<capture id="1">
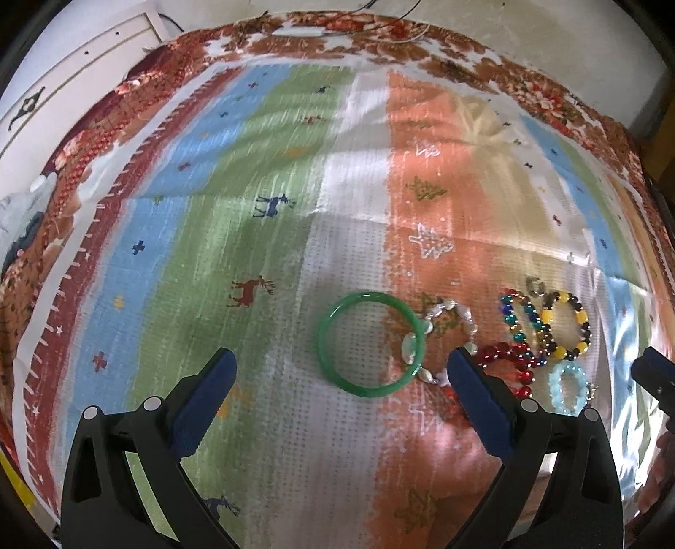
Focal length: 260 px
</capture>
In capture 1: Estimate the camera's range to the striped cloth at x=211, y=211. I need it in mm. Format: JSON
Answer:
{"answer_mm": 208}
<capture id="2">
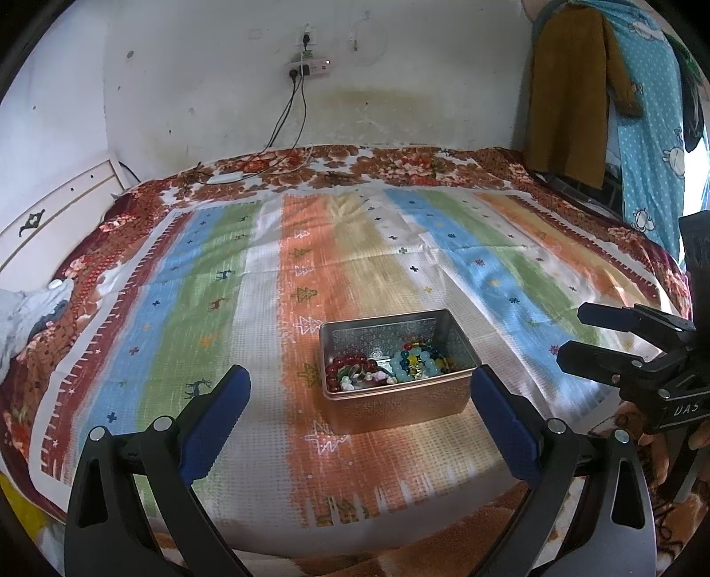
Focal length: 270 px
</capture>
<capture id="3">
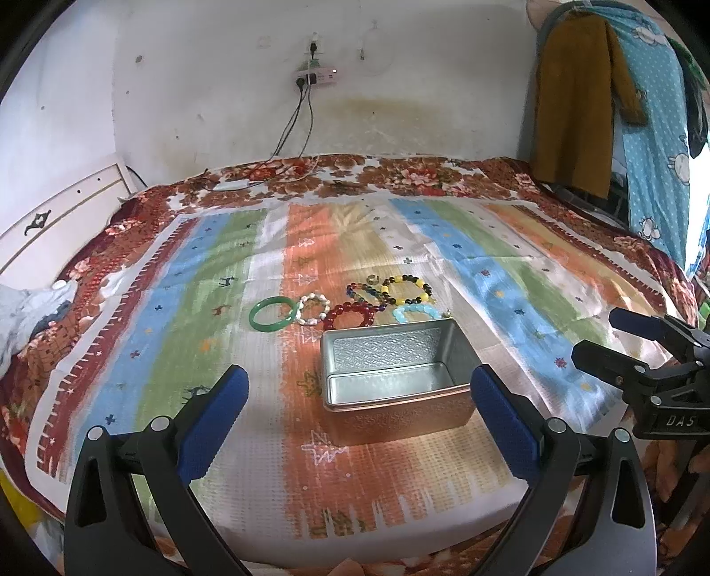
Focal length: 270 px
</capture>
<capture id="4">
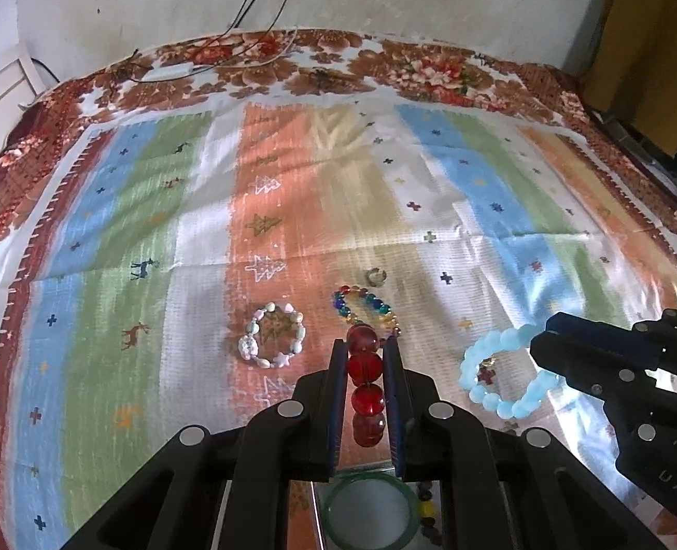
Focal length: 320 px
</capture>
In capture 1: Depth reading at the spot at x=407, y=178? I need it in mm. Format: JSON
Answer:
{"answer_mm": 246}
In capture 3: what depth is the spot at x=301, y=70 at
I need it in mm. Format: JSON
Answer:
{"answer_mm": 806}
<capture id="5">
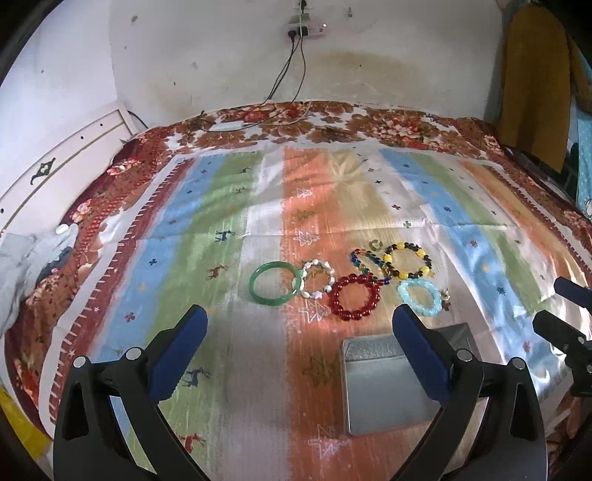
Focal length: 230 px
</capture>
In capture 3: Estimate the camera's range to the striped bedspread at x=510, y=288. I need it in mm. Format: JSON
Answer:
{"answer_mm": 451}
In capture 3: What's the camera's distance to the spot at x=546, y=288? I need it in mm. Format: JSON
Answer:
{"answer_mm": 450}
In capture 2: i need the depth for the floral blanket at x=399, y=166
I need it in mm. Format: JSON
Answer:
{"answer_mm": 977}
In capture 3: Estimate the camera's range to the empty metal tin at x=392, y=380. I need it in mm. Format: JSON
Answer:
{"answer_mm": 289}
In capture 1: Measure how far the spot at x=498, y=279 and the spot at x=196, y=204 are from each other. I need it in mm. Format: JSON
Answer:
{"answer_mm": 288}
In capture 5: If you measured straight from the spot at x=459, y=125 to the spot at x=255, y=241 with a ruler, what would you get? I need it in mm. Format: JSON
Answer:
{"answer_mm": 1146}
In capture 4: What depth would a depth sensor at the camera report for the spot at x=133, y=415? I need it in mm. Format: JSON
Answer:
{"answer_mm": 211}
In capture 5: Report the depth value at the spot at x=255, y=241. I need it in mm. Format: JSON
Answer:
{"answer_mm": 371}
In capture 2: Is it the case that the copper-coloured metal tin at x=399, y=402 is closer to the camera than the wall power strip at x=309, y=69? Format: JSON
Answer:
{"answer": true}
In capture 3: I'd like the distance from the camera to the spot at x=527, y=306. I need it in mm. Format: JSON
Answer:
{"answer_mm": 406}
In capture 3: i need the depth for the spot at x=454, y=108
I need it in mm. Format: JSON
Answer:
{"answer_mm": 1005}
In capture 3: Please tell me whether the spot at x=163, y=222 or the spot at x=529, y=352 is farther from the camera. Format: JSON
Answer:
{"answer": "spot at x=163, y=222"}
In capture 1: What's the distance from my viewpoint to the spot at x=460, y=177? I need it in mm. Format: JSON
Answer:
{"answer_mm": 257}
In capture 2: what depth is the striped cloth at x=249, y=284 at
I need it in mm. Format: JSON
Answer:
{"answer_mm": 422}
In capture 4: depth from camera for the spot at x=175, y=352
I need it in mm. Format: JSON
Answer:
{"answer_mm": 255}
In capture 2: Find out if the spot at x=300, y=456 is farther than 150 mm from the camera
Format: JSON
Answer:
{"answer": true}
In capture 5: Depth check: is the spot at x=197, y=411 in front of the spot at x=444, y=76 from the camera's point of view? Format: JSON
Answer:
{"answer": true}
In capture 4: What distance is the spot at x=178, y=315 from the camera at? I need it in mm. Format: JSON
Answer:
{"answer_mm": 279}
